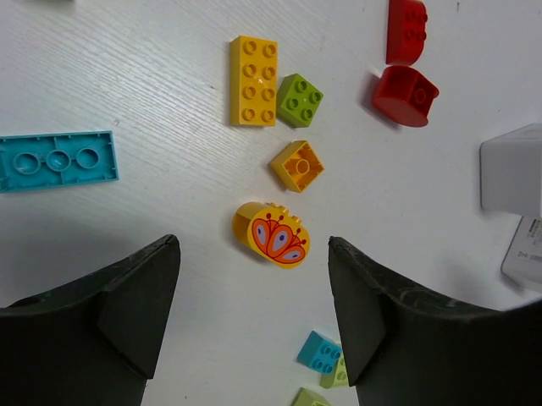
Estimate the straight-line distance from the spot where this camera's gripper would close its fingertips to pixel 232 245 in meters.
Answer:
0.14

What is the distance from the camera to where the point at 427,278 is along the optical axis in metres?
0.42

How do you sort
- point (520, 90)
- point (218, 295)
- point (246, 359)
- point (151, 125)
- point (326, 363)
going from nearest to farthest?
point (151, 125) < point (218, 295) < point (246, 359) < point (326, 363) < point (520, 90)

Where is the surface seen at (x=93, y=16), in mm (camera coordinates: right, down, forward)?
(-110, -122, 211)

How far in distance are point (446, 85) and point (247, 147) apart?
10.29 inches

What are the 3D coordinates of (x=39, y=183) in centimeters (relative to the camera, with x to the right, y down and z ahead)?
(-13.8, -1.4, 20.1)

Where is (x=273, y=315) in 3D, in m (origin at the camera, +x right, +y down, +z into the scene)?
(0.008, 0.104, 0.316)

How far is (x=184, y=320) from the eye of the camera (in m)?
0.27

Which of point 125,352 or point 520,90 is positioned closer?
point 125,352

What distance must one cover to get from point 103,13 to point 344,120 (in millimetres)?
213

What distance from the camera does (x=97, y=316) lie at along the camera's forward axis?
0.257 ft

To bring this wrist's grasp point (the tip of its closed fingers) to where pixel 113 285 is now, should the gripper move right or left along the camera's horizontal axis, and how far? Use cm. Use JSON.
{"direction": "left", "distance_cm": 3.5}

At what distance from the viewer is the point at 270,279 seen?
0.31 m

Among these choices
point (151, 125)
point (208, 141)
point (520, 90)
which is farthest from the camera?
point (520, 90)

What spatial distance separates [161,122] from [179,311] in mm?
151

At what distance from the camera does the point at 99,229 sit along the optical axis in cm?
23.3

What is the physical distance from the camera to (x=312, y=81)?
0.29 meters

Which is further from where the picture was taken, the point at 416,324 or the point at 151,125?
the point at 151,125

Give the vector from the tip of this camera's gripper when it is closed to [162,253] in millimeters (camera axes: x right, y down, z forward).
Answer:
(-33, 1, -25)

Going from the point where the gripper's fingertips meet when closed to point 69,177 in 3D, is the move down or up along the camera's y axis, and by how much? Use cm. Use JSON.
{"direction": "up", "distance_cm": 3.5}

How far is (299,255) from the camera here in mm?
280

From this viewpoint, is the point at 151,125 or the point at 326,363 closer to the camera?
the point at 151,125

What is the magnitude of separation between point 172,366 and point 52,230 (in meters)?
0.15

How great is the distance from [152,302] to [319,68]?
25.6 cm

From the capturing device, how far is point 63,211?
0.725 feet

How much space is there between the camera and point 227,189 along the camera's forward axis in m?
0.27

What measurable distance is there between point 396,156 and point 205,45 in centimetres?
22.8
